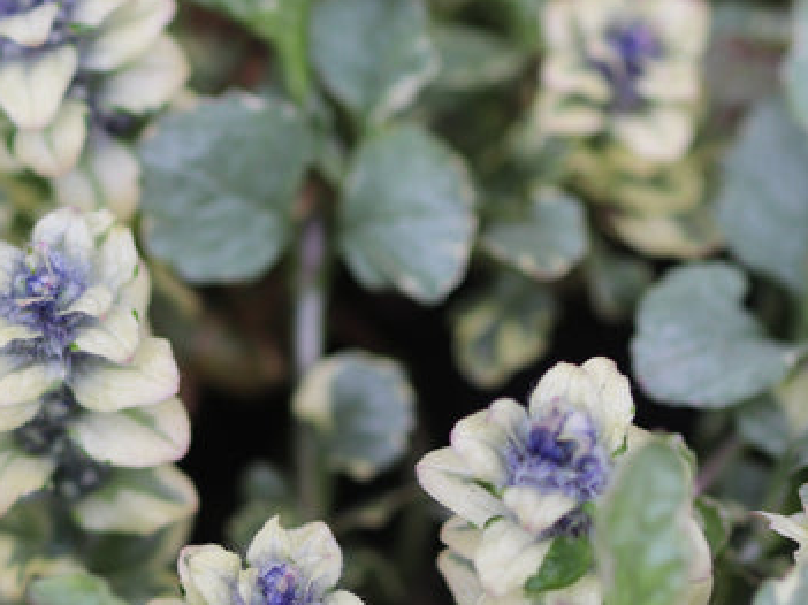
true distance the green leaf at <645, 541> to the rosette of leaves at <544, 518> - 16 millimeters
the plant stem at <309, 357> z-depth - 377 millimeters
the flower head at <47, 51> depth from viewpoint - 328 millimeters
